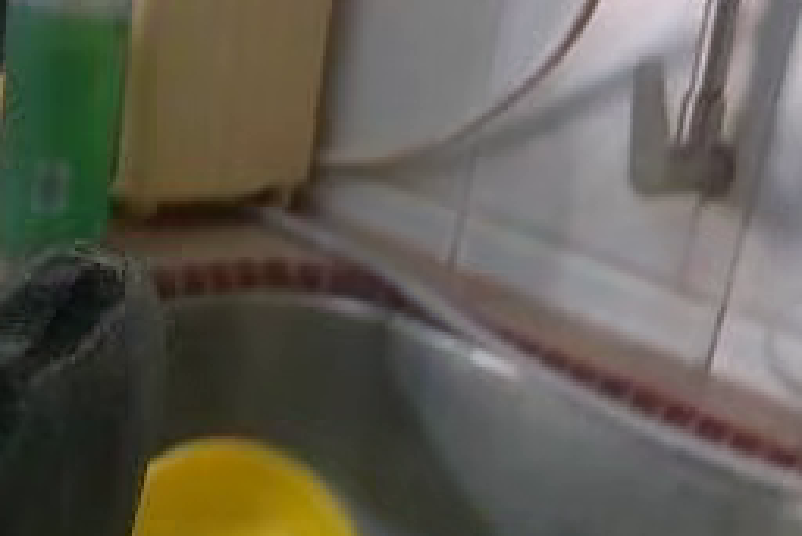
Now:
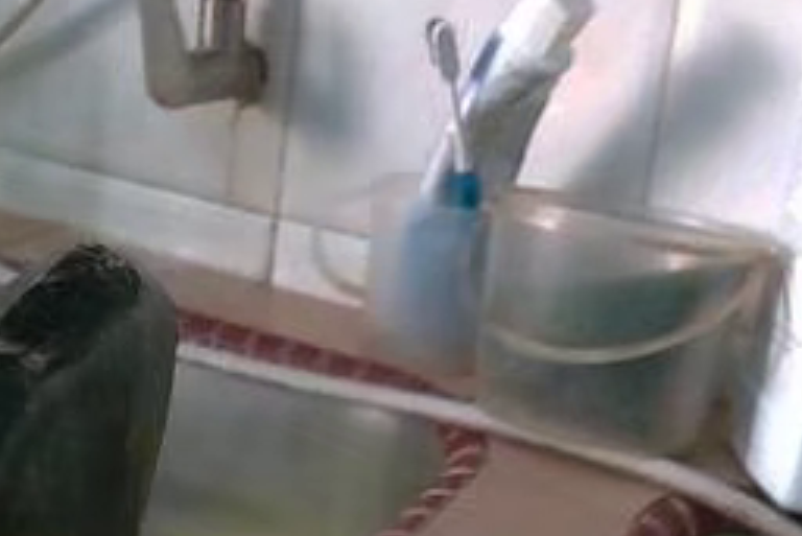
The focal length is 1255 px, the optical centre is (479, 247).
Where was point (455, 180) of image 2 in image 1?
out of view
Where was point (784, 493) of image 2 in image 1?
out of view
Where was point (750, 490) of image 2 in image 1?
out of view
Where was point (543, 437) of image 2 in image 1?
out of view
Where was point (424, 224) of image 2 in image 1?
out of view
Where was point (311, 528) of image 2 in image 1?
out of view
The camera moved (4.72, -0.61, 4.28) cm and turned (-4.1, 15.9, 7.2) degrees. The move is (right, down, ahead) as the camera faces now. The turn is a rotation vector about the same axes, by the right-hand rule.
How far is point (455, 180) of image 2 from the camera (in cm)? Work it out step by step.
Match in image 1: out of view, so can't triangulate
Estimated depth ~ 54.6 cm
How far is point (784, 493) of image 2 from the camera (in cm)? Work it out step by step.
Match in image 1: out of view, so can't triangulate
Estimated depth ~ 48.2 cm
